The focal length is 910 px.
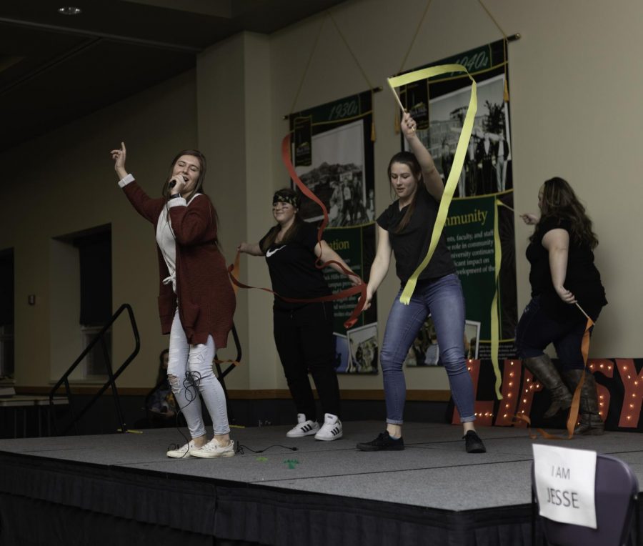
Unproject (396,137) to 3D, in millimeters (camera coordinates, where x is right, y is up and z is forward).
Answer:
(562, 1018, 6879)

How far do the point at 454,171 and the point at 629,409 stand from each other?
6.81 feet

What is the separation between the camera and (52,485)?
4223 millimetres

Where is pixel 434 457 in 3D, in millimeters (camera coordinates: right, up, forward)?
(497, -810, 4012)

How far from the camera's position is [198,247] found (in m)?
4.04

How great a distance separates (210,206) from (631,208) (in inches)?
105

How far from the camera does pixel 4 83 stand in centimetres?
958

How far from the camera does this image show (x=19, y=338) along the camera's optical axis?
12188mm

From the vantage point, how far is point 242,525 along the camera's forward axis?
3234mm

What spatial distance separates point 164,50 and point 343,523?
6.49m

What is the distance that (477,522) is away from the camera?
8.36ft

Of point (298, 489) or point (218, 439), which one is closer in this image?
point (298, 489)

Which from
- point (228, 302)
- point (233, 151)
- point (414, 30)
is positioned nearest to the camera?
point (228, 302)

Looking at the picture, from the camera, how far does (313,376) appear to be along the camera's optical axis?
16.8 ft

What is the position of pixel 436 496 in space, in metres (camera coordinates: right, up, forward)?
(0.36, -0.69, 2.81)

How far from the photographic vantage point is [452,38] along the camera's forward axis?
647 cm

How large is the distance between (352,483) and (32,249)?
31.7 ft

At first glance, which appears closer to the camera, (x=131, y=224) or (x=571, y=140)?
(x=571, y=140)

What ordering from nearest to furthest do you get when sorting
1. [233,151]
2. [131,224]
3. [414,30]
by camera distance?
[414,30] < [233,151] < [131,224]

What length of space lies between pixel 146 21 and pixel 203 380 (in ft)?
15.0

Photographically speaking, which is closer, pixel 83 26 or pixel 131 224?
pixel 83 26

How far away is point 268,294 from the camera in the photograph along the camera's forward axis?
7891mm

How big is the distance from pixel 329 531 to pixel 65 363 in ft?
29.6
